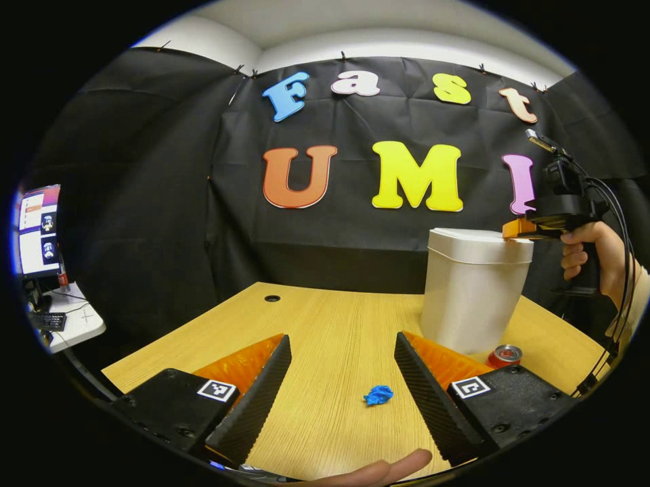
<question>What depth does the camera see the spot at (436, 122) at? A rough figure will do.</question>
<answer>681 mm</answer>
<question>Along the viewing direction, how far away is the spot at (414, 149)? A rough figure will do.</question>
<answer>703 mm</answer>
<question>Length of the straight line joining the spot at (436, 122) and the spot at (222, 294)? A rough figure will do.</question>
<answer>1255 mm</answer>
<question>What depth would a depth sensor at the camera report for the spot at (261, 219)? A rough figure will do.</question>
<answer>810 mm</answer>
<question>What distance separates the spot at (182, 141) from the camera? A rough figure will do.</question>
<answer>648 mm</answer>
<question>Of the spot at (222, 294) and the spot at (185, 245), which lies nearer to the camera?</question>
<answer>the spot at (185, 245)</answer>
